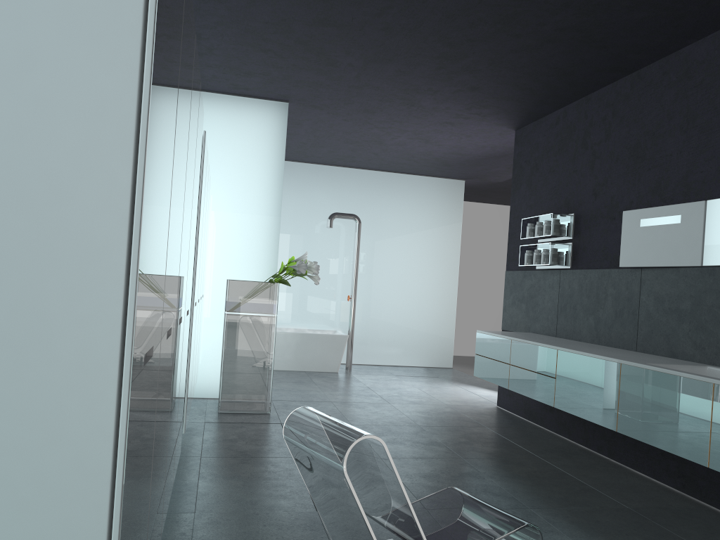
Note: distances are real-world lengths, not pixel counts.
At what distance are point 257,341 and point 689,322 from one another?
433 centimetres

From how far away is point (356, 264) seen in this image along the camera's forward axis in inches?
443

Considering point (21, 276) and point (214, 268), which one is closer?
point (21, 276)

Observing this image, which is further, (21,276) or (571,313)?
(571,313)

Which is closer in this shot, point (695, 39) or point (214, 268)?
point (695, 39)

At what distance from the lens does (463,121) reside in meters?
8.28

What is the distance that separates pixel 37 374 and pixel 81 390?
10 cm

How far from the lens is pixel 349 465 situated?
3265 mm

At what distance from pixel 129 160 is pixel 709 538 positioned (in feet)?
14.5

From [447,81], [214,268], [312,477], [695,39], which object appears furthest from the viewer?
[214,268]

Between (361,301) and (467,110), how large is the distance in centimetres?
514

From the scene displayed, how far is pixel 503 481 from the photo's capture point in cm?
509

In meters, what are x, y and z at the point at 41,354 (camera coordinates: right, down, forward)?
(-0.68, 0.15, 1.32)

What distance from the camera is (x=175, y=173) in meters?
2.15

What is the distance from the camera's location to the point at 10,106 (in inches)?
51.4

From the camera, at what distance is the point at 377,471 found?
9.71ft

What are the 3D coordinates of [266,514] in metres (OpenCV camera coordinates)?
(-0.60, 1.50, 4.04)

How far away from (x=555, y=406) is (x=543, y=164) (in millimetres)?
3343

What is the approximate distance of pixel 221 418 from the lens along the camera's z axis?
21.9 ft

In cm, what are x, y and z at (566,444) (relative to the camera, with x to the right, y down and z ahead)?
(217, 169, 655)

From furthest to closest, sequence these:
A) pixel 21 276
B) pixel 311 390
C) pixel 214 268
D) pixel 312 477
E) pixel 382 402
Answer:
pixel 311 390
pixel 382 402
pixel 214 268
pixel 312 477
pixel 21 276

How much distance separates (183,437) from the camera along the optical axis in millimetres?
5796

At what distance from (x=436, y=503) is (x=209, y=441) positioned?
2823 millimetres
